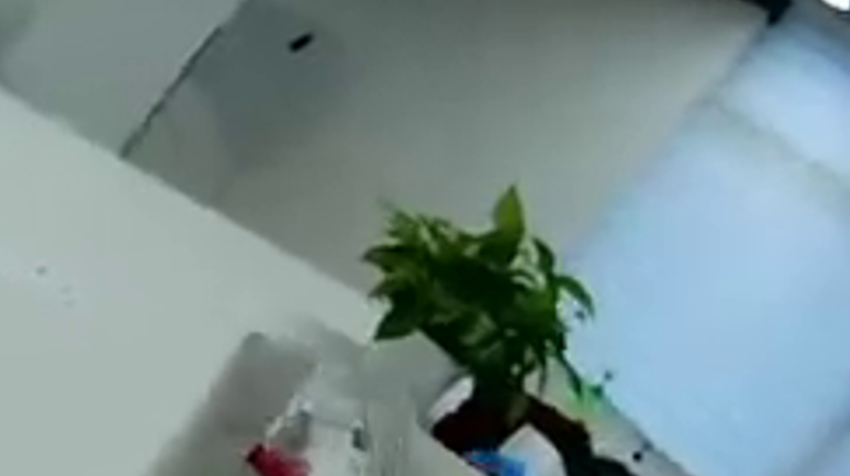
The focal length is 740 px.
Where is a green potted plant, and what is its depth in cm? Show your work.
Location: (491, 295)
Edges: (429, 216), (530, 404)
Size in pixels = √((530 - 429)² + (404 - 216)²) = 213 px
True size ≈ 33.5 cm
Distance = focal length · true size / size in pixels = 740 · 33.5 / 213 = 116.4 cm
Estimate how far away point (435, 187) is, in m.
2.777
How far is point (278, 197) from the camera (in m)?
3.063
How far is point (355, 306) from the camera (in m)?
1.672
